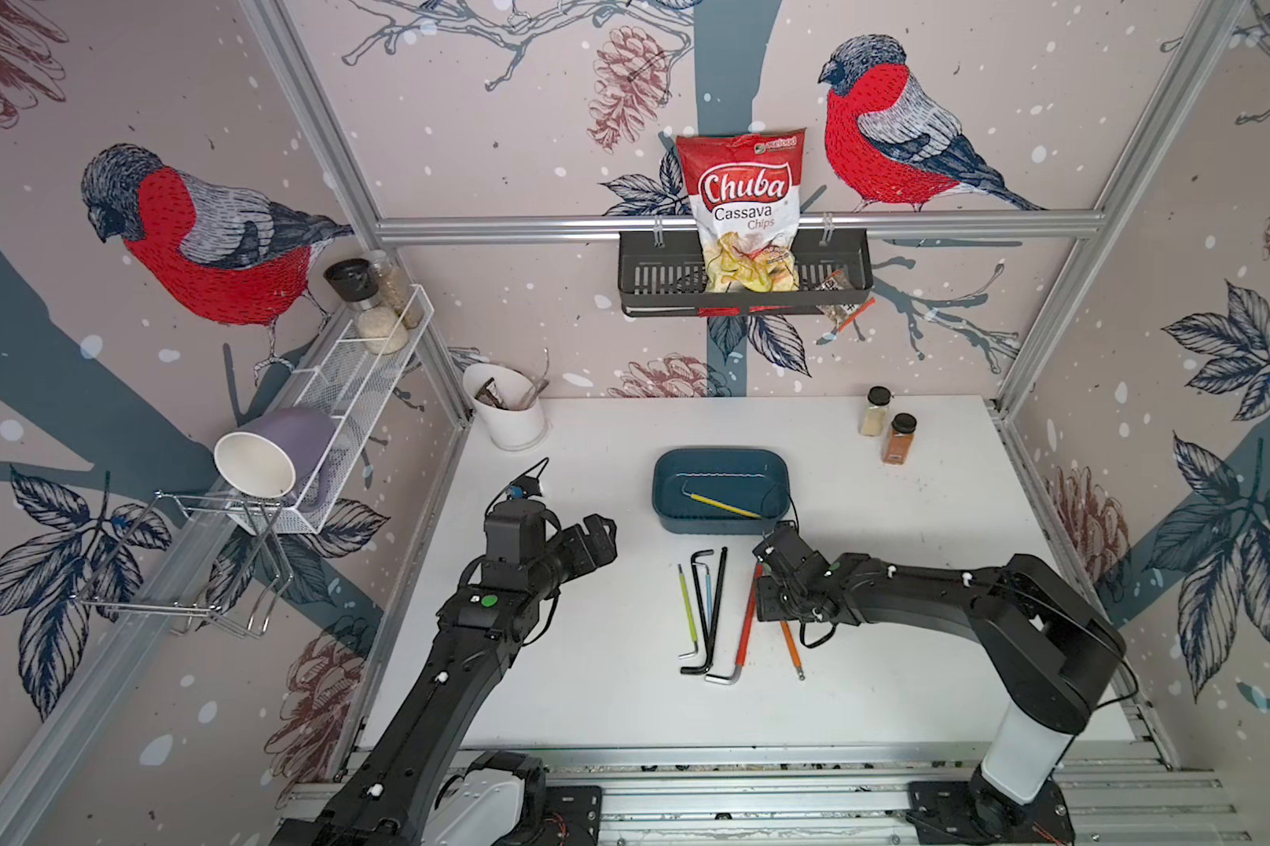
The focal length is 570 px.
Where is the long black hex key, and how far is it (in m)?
(724, 552), 1.002 m
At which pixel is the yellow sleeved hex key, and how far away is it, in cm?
(682, 483), 109.2 cm
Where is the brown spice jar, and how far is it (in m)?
(897, 451), 1.101 m
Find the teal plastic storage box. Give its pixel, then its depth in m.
(706, 491), 1.112 m
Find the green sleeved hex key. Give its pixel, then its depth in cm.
(687, 603), 94.6 cm
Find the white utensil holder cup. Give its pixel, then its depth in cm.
(514, 419), 112.2 cm
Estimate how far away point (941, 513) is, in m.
1.07
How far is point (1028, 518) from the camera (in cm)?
105.2
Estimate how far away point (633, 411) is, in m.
1.24
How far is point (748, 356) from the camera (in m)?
1.21
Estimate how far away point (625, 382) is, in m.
1.24
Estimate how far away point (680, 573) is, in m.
0.98
